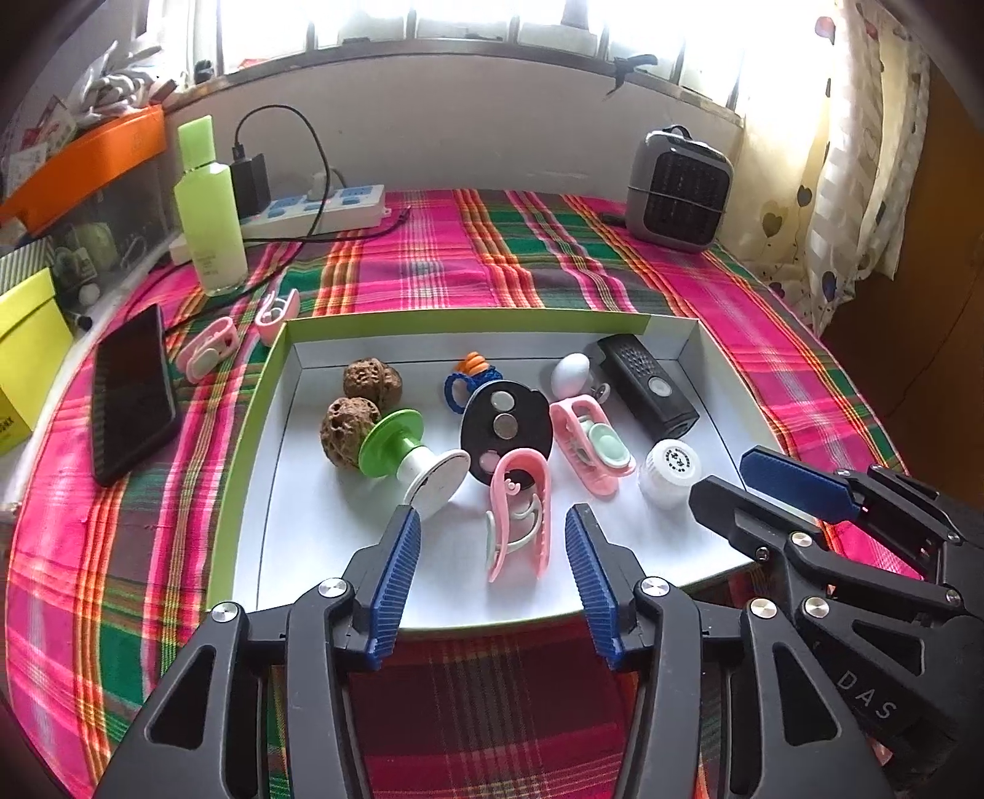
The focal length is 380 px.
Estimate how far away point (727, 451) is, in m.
0.187
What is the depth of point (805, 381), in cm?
24.4
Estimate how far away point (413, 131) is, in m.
0.407
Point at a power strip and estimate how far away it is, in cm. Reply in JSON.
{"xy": [360, 206], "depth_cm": 31.1}
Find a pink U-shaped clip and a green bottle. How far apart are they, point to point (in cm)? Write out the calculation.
Pink U-shaped clip: at (524, 459), depth ≈ 14.1 cm
Green bottle: at (206, 201), depth ≈ 19.0 cm
Offset across the image ≈ 29.0 cm
Depth offset = 19.0 - 14.1 = 4.9 cm
Straight-line distance = √(offset across the image² + depth offset²) = √(29.0² + 4.9²) = 29.4 cm
